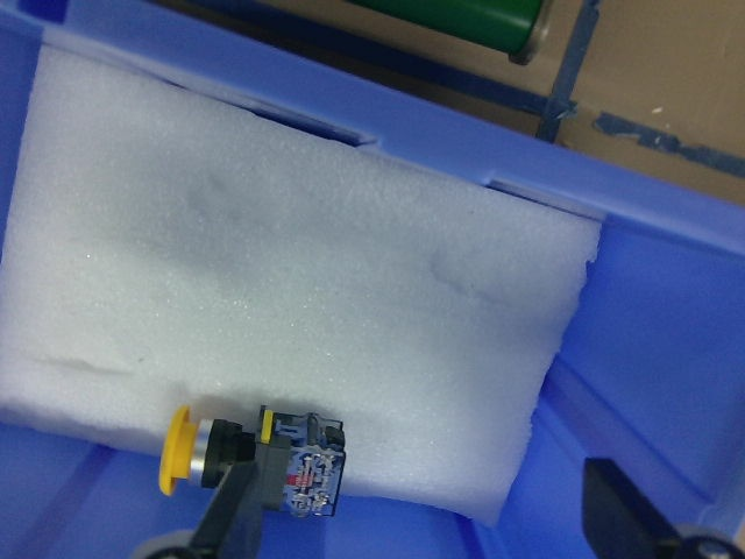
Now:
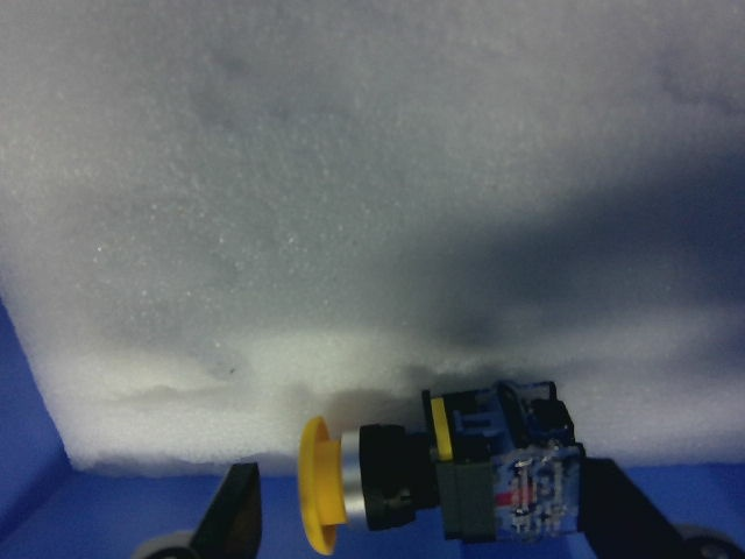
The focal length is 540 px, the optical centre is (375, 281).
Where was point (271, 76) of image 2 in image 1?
[236, 197]
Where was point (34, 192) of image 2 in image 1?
[64, 209]
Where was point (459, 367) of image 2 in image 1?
[288, 397]
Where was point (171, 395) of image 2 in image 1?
[88, 366]
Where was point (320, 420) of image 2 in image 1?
[188, 409]
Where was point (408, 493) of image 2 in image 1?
[232, 466]
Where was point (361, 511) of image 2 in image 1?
[199, 473]
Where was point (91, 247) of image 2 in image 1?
[83, 252]
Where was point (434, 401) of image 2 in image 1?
[267, 411]
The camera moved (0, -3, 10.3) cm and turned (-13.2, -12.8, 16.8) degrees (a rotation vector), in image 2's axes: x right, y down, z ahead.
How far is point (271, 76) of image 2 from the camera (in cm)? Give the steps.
In image 1: (236, 197)
Lens distortion: small
Without the rotation = (236, 197) rotated by (13.2, 12.8, -16.8) degrees = (317, 98)
Parallax in x = 317 - 271 = 46 px
Pixels from centre = 317 - 375 = -58 px
Depth = (focal length * move right - pixels from centre * move ahead) / parallax = (540 * 0 - (-58) * 10.3) / 46 = (0 - (-597.4)) / 46 = 597.4 / 46 = 13.0 cm
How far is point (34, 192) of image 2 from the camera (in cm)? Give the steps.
In image 1: (64, 209)
Lens distortion: small
Without the rotation = (64, 209) rotated by (13.2, 12.8, -16.8) degrees = (175, 164)
Parallax in x = 175 - 34 = 141 px
Pixels from centre = 175 - 375 = -200 px
Depth = (focal length * move right - pixels from centre * move ahead) / parallax = (540 * 0 - (-200) * 10.3) / 141 = (0 - (-2060)) / 141 = 2060 / 141 = 14.6 cm
